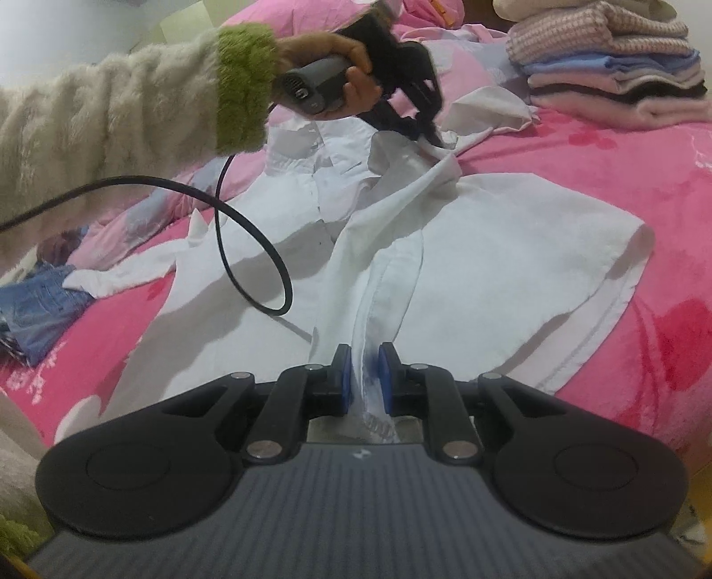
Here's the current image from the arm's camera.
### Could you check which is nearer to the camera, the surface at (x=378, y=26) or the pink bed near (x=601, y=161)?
Closer: the surface at (x=378, y=26)

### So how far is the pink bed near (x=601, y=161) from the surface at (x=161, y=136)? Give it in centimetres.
Roughly 40.8 centimetres in a straight line.

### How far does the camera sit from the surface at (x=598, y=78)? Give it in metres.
0.269 metres.

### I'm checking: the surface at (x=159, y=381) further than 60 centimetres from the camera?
No.

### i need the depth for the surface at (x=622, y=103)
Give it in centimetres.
The depth is 26.6 centimetres.

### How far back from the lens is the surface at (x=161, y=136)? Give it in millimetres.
Roughly 196 millimetres.

